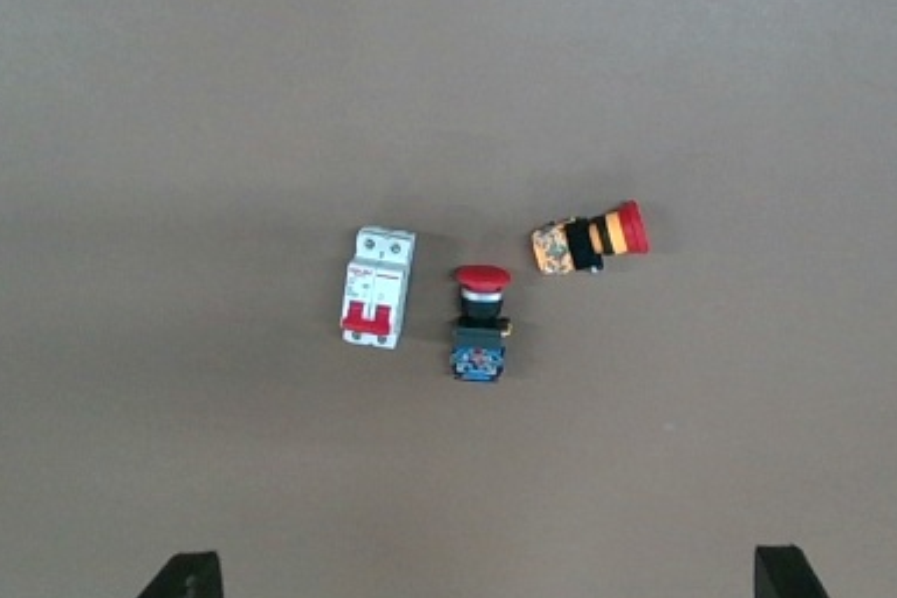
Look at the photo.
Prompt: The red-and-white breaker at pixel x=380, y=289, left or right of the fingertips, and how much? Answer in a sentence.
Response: The TCP must translate sideways to align with the red-and-white breaker at pixel x=380, y=289, by 3.7 in left.

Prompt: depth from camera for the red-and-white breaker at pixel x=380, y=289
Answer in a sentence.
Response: The camera sees the red-and-white breaker at pixel x=380, y=289 at a depth of 23.1 in.

